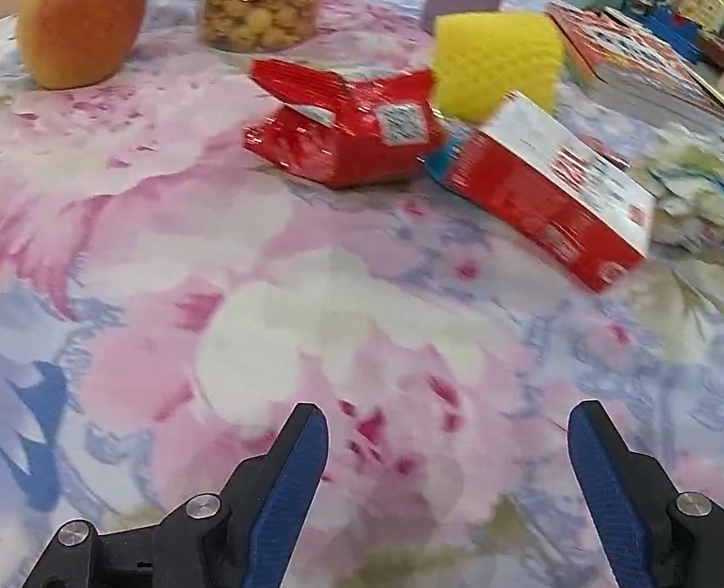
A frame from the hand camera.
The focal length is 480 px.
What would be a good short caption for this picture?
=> Gripper facing a cluttered flowery table
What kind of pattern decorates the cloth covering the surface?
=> It has a pattern of large flowers in pink, white and bluish-purple tones.
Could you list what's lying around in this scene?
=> There is a shiny red packet, a red and white box, a yellow textured object, a round orange-pink fruit, a container of small tan pieces and what looks like a stack of magazines or books, with two gripper fingers in front.
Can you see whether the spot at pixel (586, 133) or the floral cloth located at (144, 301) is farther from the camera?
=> The spot at pixel (586, 133), it's more distant.
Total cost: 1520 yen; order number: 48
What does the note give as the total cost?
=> The total cost is given as 1520 yen.
